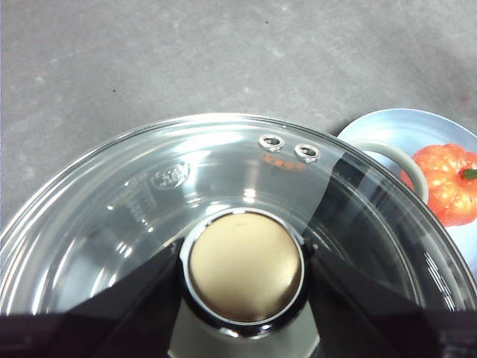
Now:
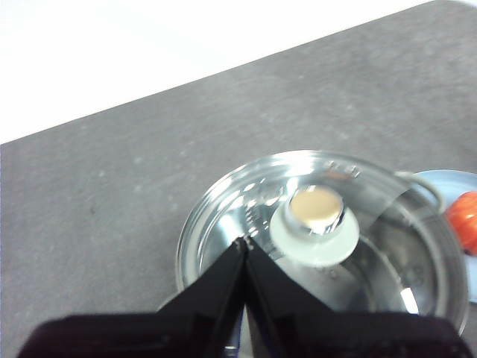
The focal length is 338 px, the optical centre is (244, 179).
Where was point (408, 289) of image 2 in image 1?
hidden
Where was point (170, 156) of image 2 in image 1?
[21, 84]
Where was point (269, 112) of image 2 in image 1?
[173, 12]
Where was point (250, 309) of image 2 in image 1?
on the gripper
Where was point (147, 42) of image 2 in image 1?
out of view
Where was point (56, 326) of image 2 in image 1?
on the gripper
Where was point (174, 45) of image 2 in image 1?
out of view
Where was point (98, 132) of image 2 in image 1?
out of view
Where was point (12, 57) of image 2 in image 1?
out of view
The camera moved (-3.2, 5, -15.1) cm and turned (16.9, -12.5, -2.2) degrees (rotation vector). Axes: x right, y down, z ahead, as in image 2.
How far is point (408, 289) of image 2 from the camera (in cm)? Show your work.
Same point in image 1: hidden, so can't triangulate
Depth ≈ 32.3 cm
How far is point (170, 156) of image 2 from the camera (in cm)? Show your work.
Same point in image 1: (21, 84)
Lens distortion: small
Corrected for the turn = (21, 84) rotated by (-16.9, 12.5, 2.2) degrees = (122, 185)
Disparity in x = 122 - 170 = -48 px
Pixels from centre = 122 - 244 = -122 px
Depth = (focal length · move right - pixels from centre · move ahead) / disparity = (338 · (-3.2) - (-122) · (-15.1)) / (-48) = (-1081.6 - 1842.2) / (-48) = -2923.8 / (-48) = 60.9 cm
